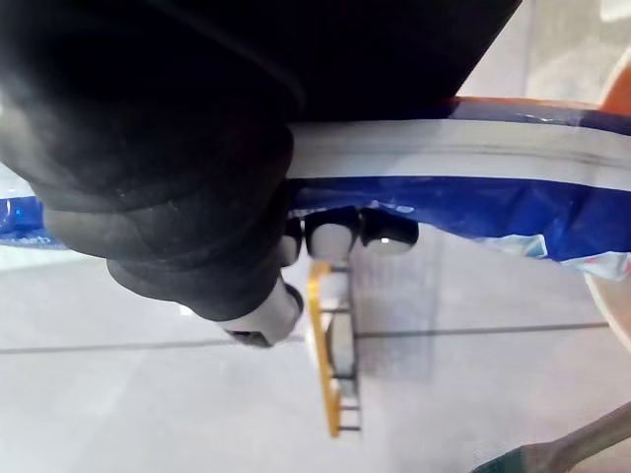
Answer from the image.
> Estimate the camera's range to pixel <221, 271>. I need it in inches. Return JSON.
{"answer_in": 2.9}
> What depth would a depth sensor at the camera report for pixel <537, 297>, in inches? Return JSON.
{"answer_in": 18.3}
> If you measured straight from pixel <534, 333> to pixel <236, 260> with a ruler, what would you get, in inches? Return JSON.
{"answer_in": 23.8}
